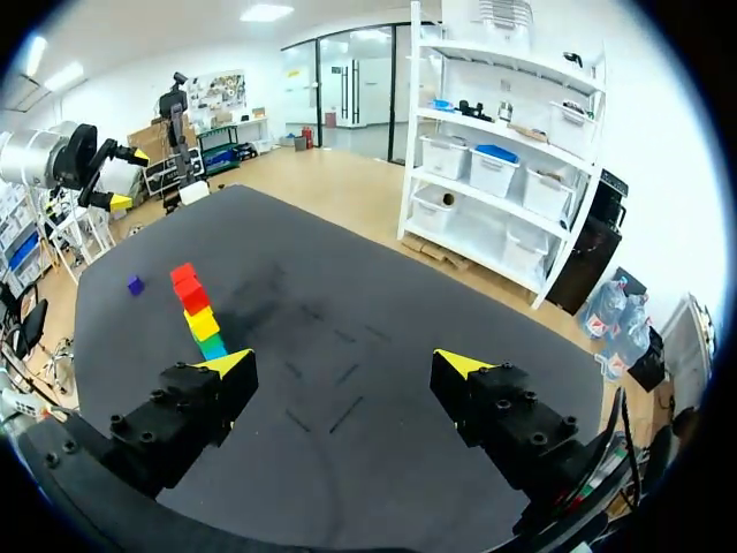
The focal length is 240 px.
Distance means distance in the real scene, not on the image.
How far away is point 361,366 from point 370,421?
0.245 feet

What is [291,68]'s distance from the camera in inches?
121.68

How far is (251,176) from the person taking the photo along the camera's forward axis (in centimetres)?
286.2

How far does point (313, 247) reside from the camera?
0.491 m

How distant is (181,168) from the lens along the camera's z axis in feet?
6.706

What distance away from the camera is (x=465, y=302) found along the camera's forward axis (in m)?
0.377

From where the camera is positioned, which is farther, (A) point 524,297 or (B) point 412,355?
(A) point 524,297

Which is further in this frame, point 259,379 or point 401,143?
point 401,143

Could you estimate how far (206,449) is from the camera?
0.187 m

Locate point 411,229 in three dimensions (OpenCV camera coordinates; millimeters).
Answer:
(407, -275, 1667)

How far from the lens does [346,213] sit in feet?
6.880

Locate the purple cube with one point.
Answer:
(134, 285)

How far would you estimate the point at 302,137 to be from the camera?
3.646m

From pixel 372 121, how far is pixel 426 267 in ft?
11.494

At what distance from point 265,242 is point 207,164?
3445 mm

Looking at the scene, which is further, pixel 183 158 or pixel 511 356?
pixel 183 158

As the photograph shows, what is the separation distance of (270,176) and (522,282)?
292.2cm

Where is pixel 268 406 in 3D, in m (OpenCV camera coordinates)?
(-0.102, 0.165, 0.247)
